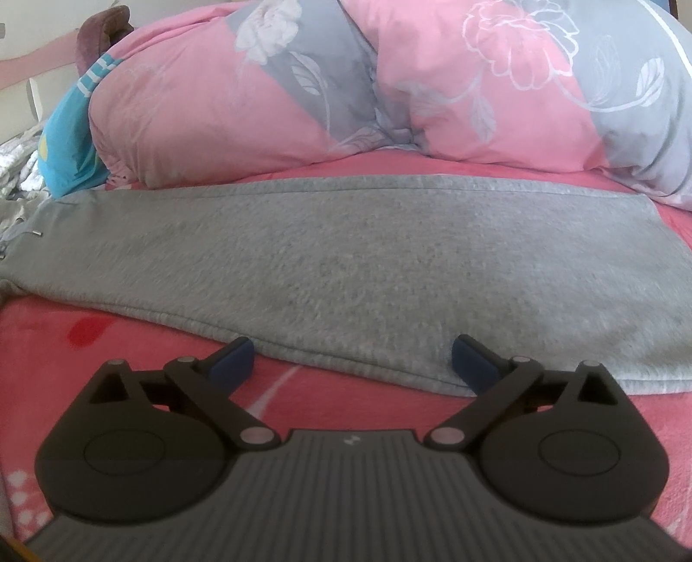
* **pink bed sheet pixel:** column 107, row 345
